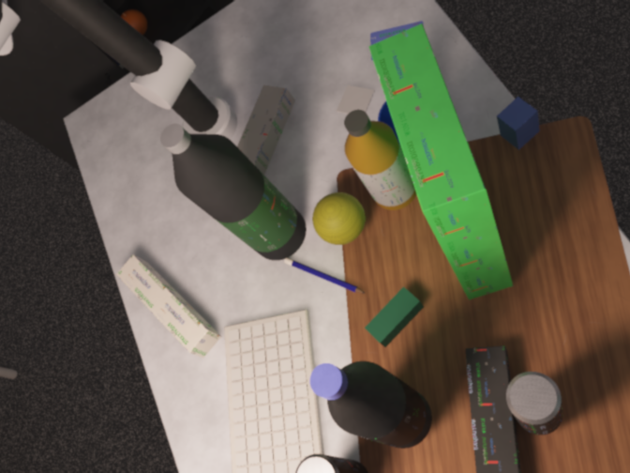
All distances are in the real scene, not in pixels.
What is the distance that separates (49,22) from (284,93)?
53.6cm

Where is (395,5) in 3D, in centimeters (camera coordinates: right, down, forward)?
(13.0, -37.6, 108.1)

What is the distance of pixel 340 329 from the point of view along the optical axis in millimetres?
919

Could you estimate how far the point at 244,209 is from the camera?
83.5 cm

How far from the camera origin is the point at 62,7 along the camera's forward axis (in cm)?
84.9

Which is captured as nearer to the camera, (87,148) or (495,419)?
(495,419)

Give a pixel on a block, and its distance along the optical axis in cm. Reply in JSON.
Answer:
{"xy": [518, 123], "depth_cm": 87.6}

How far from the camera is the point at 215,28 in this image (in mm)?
1203

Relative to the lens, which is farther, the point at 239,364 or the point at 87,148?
the point at 87,148

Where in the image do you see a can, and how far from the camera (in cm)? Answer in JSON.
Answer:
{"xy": [535, 403], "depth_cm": 67.7}

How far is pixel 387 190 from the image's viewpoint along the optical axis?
895mm

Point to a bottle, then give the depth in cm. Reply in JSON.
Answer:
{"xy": [379, 160], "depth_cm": 82.6}

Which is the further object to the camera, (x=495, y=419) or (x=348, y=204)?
(x=348, y=204)

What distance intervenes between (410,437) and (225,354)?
31.5 cm

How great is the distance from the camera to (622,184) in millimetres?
1632

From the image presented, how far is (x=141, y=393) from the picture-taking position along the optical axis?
188.6 centimetres

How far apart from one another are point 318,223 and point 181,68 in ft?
1.000

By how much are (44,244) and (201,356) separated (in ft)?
4.791

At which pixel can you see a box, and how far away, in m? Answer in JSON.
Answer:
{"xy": [265, 125], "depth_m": 1.039}

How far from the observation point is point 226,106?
1.085m

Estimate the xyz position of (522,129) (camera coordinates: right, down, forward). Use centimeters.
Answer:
(27.4, -14.1, 88.5)
